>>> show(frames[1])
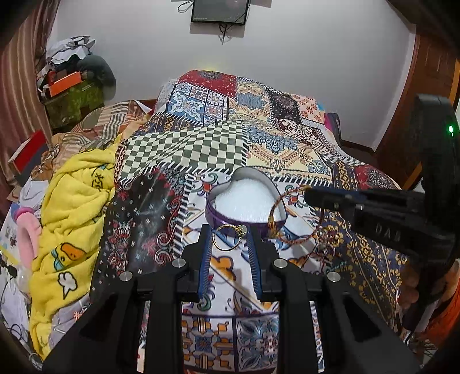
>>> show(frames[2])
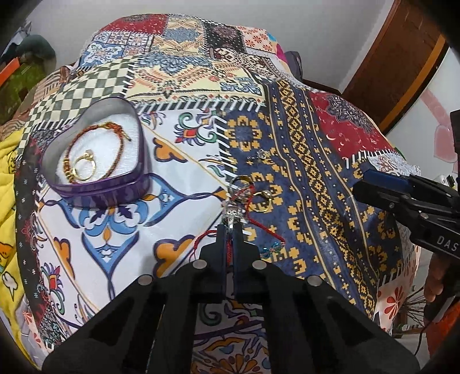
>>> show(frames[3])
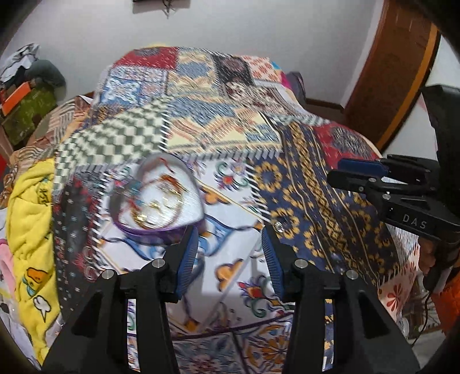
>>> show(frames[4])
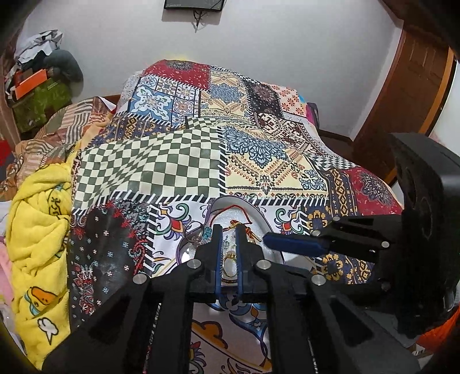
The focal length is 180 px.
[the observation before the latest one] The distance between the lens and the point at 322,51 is 116.9 cm.
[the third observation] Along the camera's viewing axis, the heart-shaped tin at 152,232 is 14.3 cm out.
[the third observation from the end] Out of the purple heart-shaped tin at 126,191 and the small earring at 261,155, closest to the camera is the purple heart-shaped tin.
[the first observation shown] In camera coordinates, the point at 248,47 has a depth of 106.5 cm.
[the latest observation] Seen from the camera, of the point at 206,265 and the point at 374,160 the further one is the point at 374,160.
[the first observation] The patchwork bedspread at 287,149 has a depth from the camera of 32.6 cm.
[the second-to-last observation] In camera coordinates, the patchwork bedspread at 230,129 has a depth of 25.1 cm.
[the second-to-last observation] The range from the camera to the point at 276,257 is 8.4 cm.
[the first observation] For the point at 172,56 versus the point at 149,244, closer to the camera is the point at 149,244.
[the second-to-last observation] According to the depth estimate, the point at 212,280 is 14.6 cm from the camera.
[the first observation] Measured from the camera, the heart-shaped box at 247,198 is 22.8 cm away.
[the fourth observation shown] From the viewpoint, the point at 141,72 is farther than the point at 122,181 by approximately 27.0 cm.
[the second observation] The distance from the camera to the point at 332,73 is 145.2 cm.
